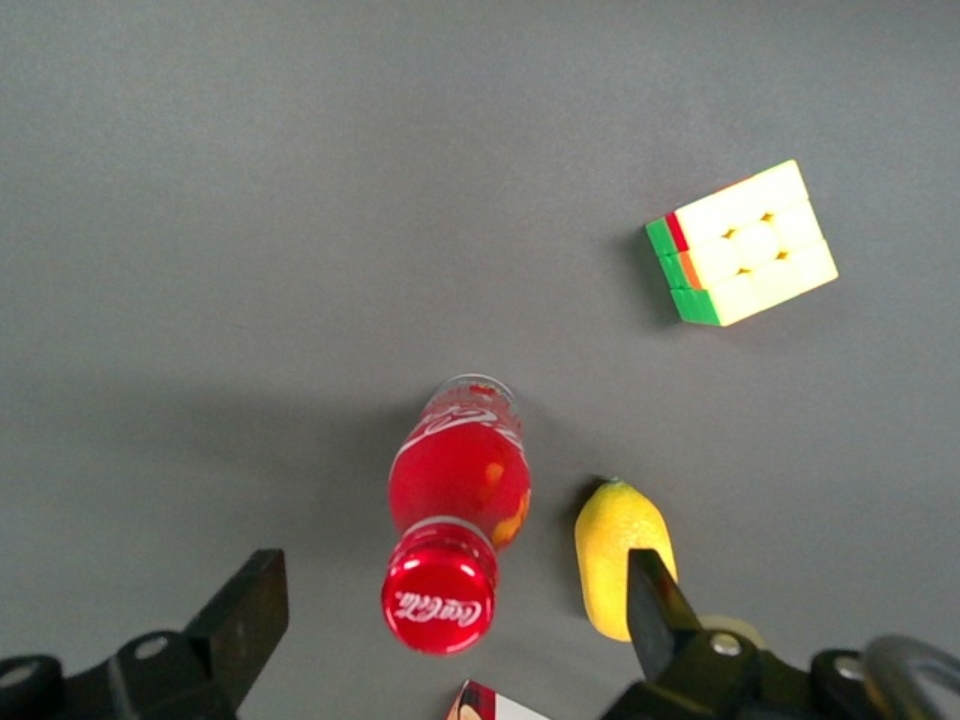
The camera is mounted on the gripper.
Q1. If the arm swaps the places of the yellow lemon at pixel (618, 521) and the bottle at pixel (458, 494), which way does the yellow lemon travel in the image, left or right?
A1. Left.

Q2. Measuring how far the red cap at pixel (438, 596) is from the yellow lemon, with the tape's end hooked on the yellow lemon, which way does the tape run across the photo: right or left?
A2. Left.

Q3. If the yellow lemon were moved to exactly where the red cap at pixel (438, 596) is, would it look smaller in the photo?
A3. No.

